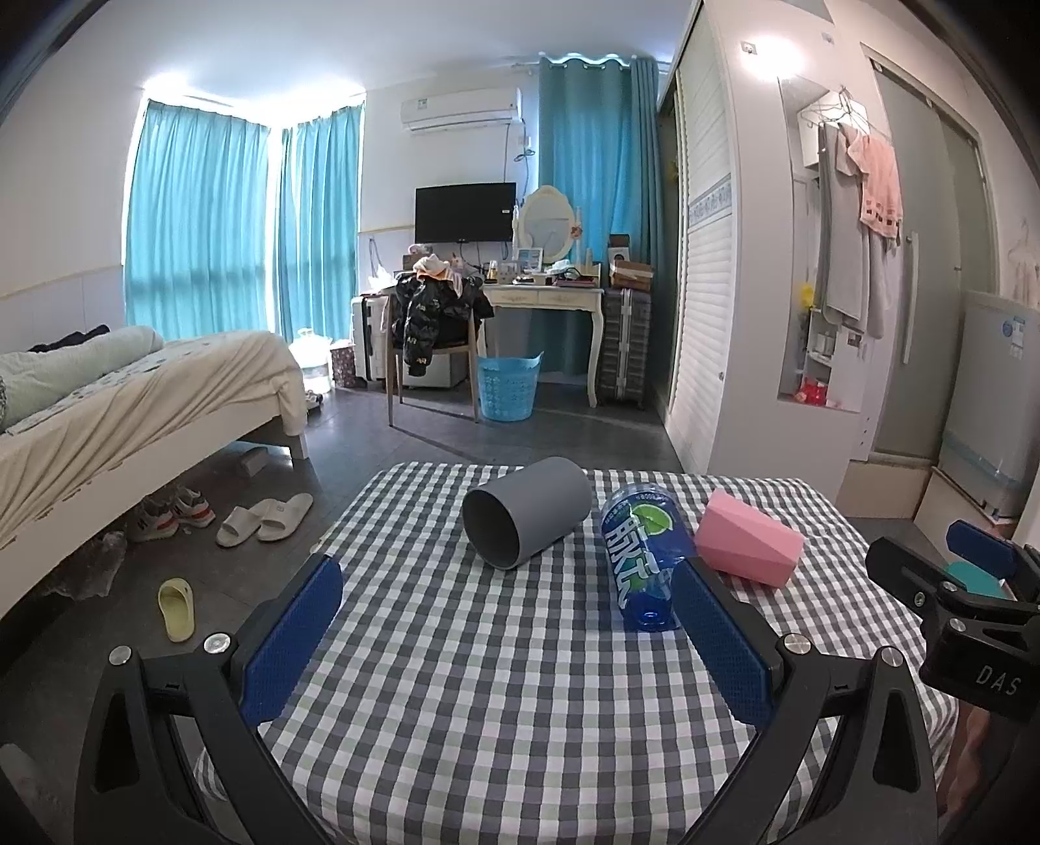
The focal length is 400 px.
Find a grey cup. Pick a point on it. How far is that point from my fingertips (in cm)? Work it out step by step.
Where the fingertips would meet: pixel (504, 549), depth ≈ 13.1 cm
Grey cup: pixel (527, 519), depth ≈ 30.0 cm
Forward = object depth − fingertip depth = 30.0 − 13.1 = 16.9 cm
Right of the fingertips ≈ 1.7 cm
Down from the fingertips ≈ 2.1 cm
Straight-line distance = √(forward² + right² + down²) = √(16.9² + 1.7² + 2.1²) = 17.1 cm
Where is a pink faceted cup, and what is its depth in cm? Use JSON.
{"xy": [748, 546], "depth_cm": 27.4}
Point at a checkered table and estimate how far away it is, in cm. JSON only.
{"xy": [494, 683], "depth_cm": 21.8}
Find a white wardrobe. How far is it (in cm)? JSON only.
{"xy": [748, 293], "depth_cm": 98.3}
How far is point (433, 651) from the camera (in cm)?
24.0
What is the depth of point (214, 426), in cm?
112.6
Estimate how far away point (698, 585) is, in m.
0.089
